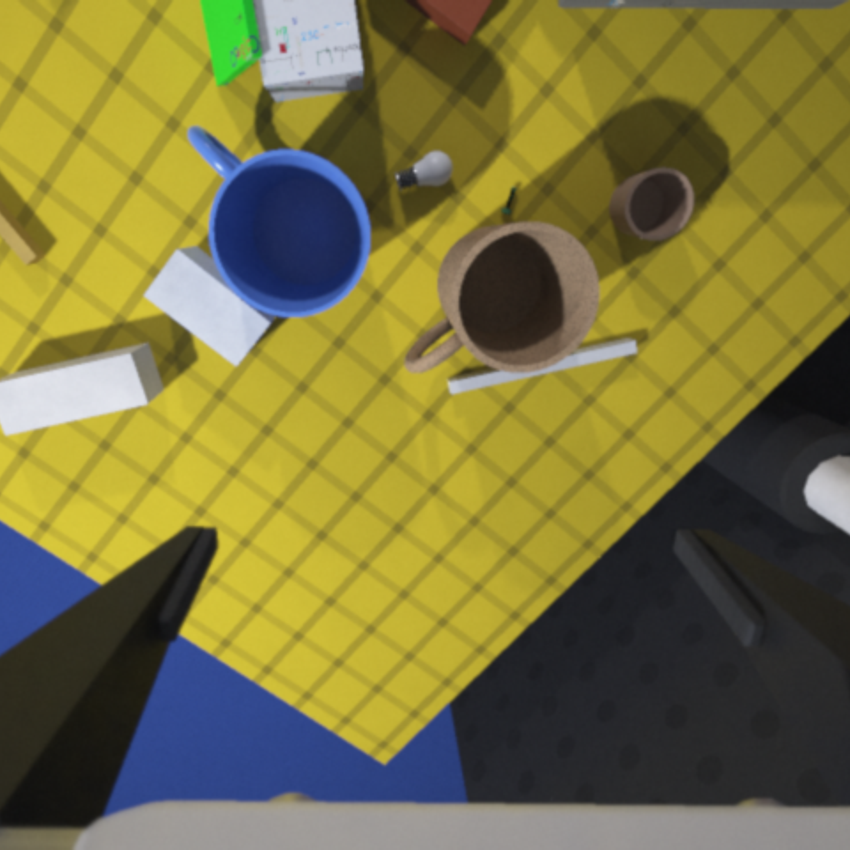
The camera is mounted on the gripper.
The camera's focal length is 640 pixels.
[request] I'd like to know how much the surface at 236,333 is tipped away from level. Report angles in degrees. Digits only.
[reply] 0
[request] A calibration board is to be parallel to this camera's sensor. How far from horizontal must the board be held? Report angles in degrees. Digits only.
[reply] 19
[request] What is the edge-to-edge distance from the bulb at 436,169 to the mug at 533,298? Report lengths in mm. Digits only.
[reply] 39
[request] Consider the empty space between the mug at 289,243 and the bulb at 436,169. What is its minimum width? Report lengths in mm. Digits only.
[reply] 33
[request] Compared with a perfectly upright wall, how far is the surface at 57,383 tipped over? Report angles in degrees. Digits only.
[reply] 90
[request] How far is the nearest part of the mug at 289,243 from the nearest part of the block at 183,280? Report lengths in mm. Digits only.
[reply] 14
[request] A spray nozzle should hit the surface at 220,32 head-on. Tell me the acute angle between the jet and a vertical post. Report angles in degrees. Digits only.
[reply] 61
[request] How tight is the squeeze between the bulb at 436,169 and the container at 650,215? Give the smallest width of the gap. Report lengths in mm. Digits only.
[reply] 119
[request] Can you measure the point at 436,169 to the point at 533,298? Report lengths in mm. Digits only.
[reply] 120
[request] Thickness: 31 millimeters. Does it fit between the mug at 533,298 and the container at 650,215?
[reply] yes
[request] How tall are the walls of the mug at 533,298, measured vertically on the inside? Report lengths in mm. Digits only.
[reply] 100
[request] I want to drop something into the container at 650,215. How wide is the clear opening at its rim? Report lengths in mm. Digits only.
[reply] 41
